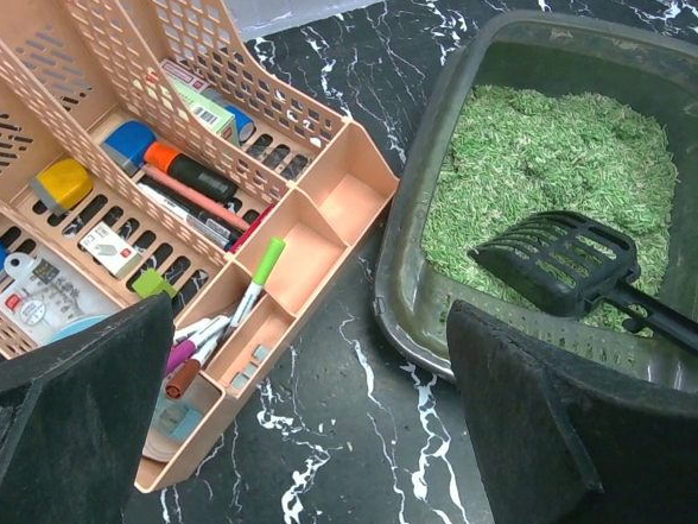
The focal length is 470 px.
Give me the range from the camera to the handle at (667,322). Use cm. Leave out the unit. Answer: 33.8
Give me the range from the camera to the black slotted scoop at (562,258). Use cm. Leave out the unit. Answer: 37.9
Give me the range from the camera to the litter box at (553,55). Use cm. Leave out the unit. Answer: 45.4
Give me the range from the camera to the little green litter at (530,153). Use cm. Leave out the unit. Answer: 45.5
Lateral offset direction of the handle at (667,322) relative to the TCP: left or right? Answer: right
